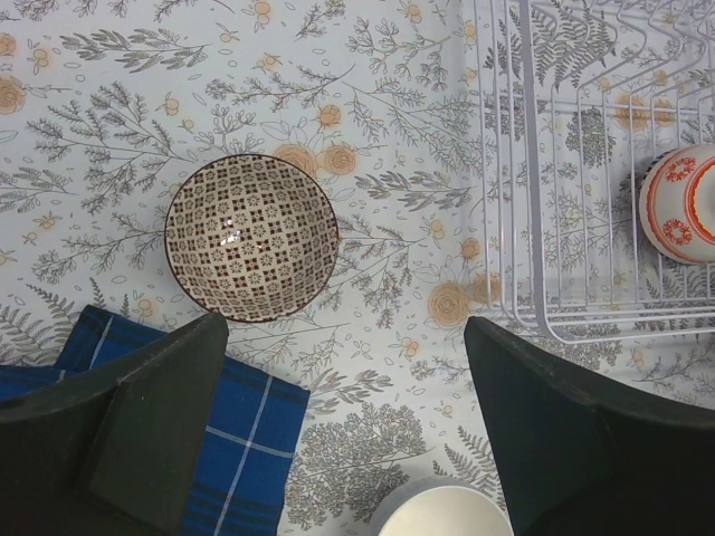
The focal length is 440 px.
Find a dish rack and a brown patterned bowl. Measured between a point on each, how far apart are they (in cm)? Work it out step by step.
Dish rack: at (604, 84), depth ≈ 44.7 cm
Brown patterned bowl: at (251, 223), depth ≈ 35.0 cm
Gap across the image ≈ 37.5 cm
Depth gap = 44.7 - 35.0 = 9.7 cm
Straight-line distance = √(gap across the image² + depth gap²) = √(37.5² + 9.7²) = 38.7 cm
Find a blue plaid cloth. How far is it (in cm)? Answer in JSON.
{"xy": [259, 410], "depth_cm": 32.6}
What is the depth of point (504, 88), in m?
0.421
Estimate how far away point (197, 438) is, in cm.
12.3
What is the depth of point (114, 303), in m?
0.334
